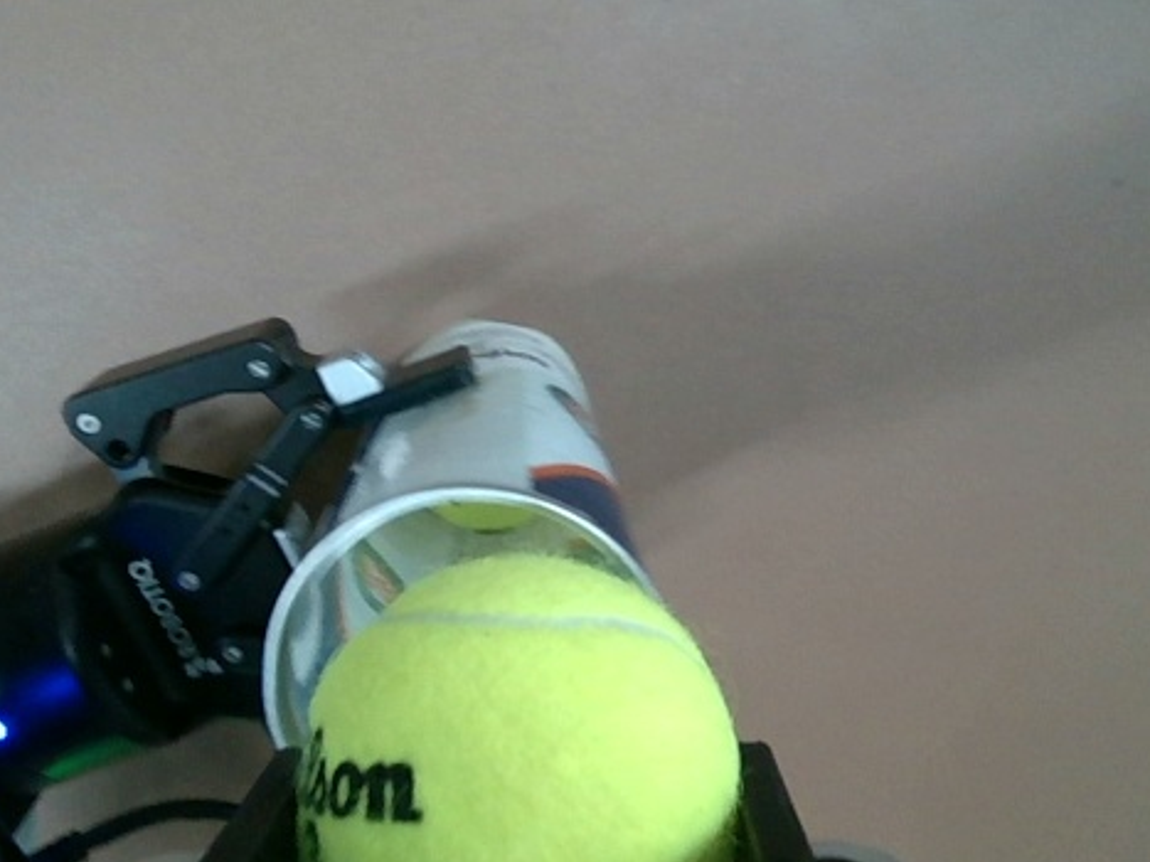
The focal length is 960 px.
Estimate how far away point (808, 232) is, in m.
0.366
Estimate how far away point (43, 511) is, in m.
0.374
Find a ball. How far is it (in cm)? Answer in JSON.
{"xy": [518, 794], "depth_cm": 12.0}
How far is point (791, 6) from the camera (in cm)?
34.3
